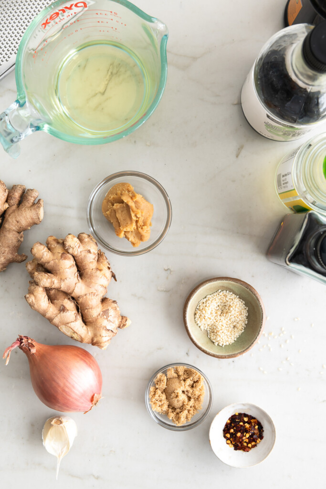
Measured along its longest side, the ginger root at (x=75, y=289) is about 98 millimeters.
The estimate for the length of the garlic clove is 52 millimeters.
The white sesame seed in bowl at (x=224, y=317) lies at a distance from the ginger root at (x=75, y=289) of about 125 millimeters.
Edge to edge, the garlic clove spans 27 millimeters.
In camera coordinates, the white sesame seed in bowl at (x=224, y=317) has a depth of 404 millimeters.
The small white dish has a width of 55 millimeters.
